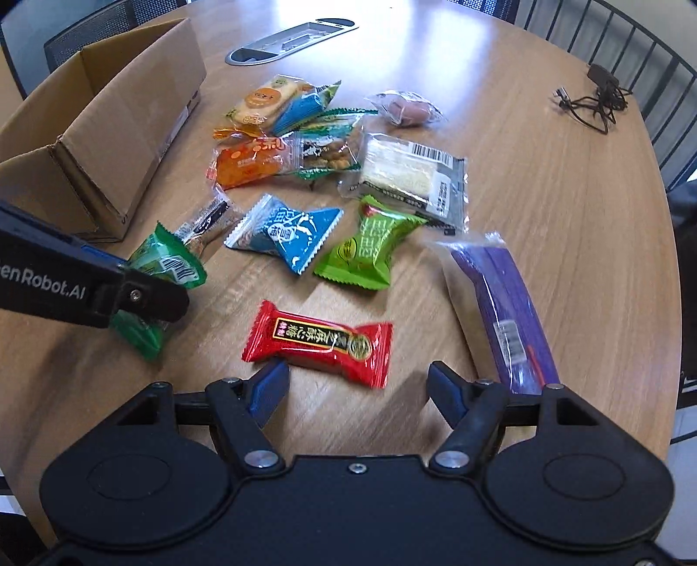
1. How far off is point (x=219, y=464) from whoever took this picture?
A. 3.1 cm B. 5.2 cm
B.
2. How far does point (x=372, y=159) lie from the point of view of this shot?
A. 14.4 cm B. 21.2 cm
B.
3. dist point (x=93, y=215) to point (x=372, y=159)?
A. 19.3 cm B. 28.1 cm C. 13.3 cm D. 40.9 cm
A.
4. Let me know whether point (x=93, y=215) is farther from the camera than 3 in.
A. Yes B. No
A.
